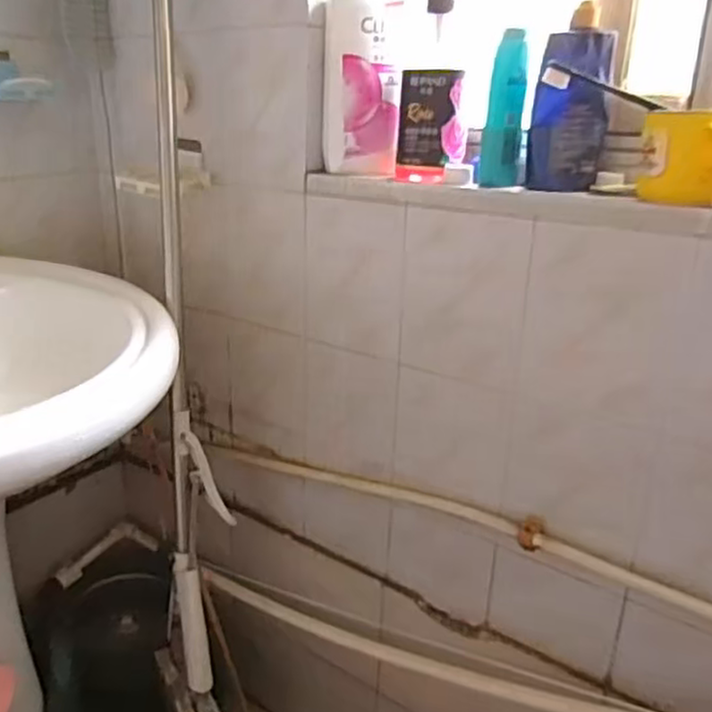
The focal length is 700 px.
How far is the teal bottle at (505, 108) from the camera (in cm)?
75.0
